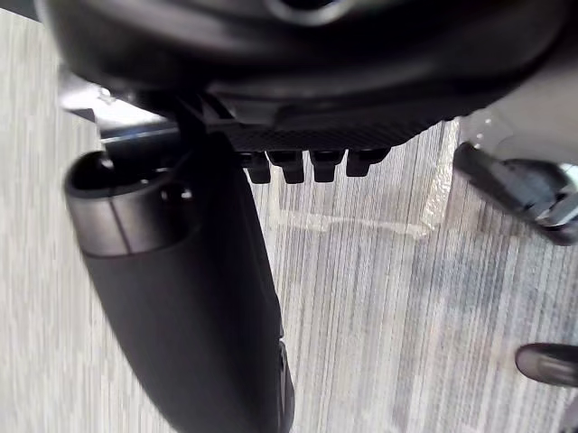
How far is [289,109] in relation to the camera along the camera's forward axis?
0.053 meters

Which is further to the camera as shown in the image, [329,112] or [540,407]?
[540,407]

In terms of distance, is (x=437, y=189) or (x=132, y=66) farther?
(x=437, y=189)

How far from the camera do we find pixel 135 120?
1.88 inches

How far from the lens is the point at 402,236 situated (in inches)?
21.28

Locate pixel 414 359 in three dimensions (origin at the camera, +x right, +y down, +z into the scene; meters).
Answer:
(0.233, 0.274, 0.533)

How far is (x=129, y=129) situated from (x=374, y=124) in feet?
0.164

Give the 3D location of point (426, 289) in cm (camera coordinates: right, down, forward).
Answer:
(25.0, 13.3, 52.1)

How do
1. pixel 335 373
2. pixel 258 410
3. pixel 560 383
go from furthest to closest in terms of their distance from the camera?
pixel 335 373, pixel 560 383, pixel 258 410

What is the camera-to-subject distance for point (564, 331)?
0.428m

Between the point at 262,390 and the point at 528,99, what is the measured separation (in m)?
0.156

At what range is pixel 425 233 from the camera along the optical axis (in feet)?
1.708

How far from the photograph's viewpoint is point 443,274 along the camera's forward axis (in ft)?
1.665

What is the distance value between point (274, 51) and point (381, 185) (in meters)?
0.554

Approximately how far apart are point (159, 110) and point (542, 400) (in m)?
0.667

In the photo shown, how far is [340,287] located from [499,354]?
0.985 ft

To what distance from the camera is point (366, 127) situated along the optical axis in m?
0.065

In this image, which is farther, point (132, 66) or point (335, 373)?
point (335, 373)

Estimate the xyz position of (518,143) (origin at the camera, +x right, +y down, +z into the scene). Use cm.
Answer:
(15.0, -5.1, 18.2)

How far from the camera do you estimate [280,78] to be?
0.044 metres

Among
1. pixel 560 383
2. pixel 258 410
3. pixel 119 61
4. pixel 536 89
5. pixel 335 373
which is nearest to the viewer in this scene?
pixel 119 61

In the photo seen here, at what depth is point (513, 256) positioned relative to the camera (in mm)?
458

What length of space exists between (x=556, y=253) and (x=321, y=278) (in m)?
0.418
